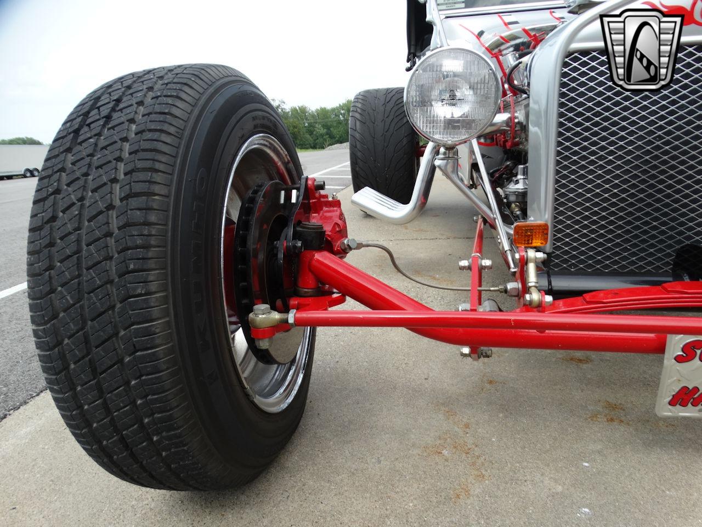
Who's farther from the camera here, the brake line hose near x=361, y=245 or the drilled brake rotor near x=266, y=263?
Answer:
The brake line hose.
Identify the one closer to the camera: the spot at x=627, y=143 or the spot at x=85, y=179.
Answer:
The spot at x=85, y=179.
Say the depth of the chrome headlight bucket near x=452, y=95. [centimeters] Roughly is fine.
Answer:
~98 cm.
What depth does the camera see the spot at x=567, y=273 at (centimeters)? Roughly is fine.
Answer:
~111 cm.
